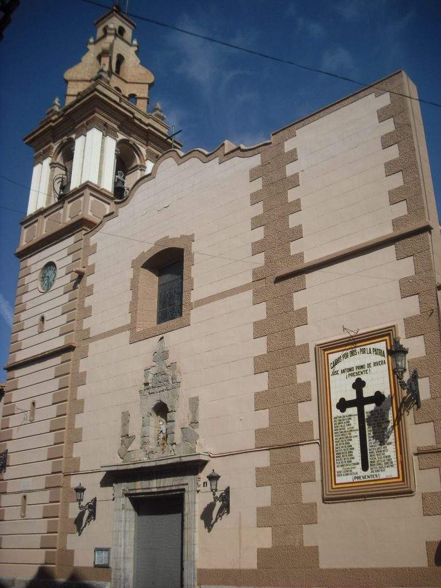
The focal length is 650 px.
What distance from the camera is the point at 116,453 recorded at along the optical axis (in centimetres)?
1460

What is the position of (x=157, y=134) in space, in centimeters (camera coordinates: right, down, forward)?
(-213, -534, 2173)

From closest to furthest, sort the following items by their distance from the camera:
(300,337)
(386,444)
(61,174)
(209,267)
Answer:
1. (386,444)
2. (300,337)
3. (209,267)
4. (61,174)

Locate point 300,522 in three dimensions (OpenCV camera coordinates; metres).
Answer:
(1.34, 3.82, 10.87)

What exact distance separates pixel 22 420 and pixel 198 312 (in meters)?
6.73

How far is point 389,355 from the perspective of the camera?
10562 millimetres

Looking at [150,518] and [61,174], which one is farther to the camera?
[61,174]

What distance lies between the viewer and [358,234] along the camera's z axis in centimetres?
1190

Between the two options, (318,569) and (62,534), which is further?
(62,534)

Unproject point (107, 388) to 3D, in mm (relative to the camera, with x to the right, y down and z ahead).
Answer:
(-2701, 2261, 15531)

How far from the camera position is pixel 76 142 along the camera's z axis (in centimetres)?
2041

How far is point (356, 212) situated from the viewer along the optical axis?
12086 millimetres

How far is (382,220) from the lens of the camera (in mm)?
11625

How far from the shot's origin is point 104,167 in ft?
64.9

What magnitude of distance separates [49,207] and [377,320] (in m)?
12.4

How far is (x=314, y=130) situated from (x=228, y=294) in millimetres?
3860

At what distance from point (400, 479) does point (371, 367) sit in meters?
1.86

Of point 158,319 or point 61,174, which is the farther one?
point 61,174

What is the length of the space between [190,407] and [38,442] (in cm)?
543

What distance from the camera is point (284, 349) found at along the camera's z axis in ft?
40.0

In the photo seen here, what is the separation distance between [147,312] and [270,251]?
13.4 ft

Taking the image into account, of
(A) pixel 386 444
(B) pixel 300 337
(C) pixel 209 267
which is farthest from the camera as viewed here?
(C) pixel 209 267

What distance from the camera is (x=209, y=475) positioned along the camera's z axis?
1224 centimetres
